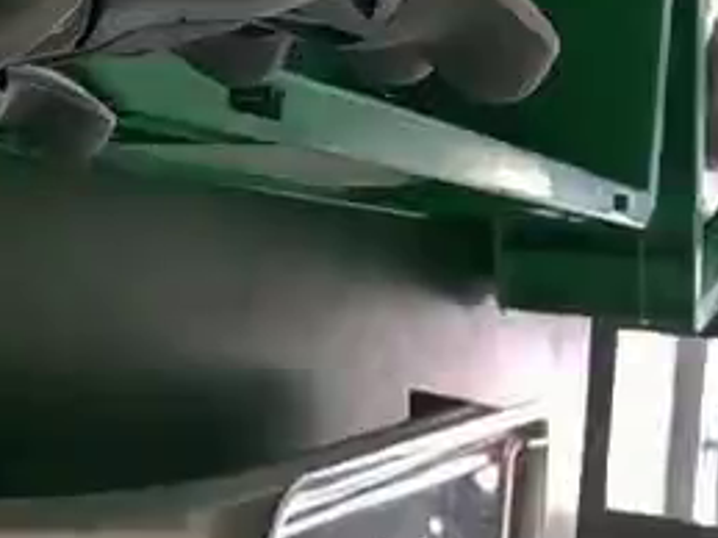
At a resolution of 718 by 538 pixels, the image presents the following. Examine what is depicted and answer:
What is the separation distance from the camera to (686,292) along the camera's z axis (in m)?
0.622

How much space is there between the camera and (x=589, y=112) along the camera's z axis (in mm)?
533

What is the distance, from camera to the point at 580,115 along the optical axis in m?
0.534

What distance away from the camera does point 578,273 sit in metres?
0.634
